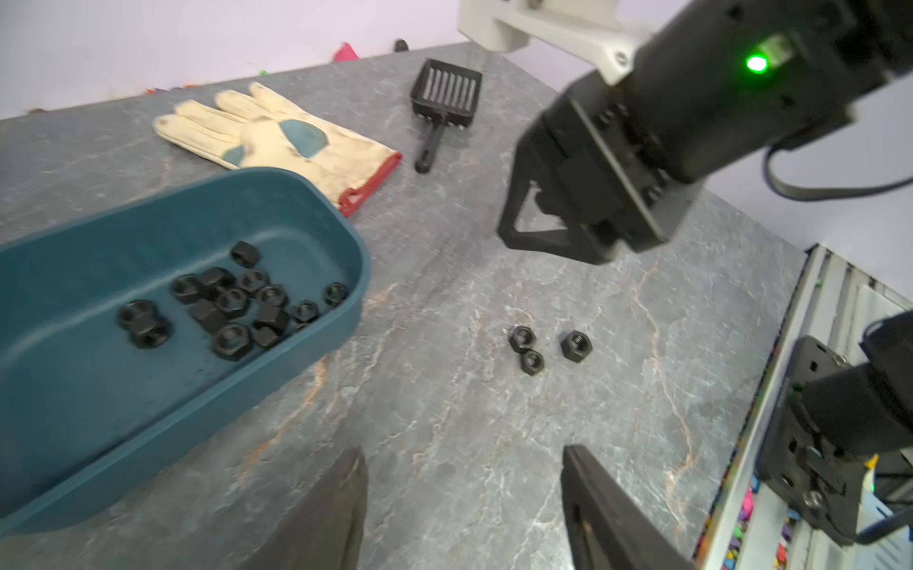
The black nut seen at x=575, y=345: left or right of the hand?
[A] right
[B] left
A
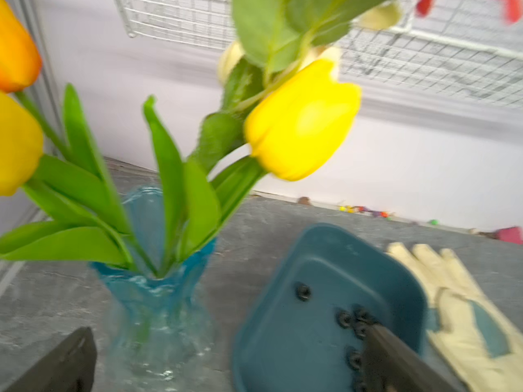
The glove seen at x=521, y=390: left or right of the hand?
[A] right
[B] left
A
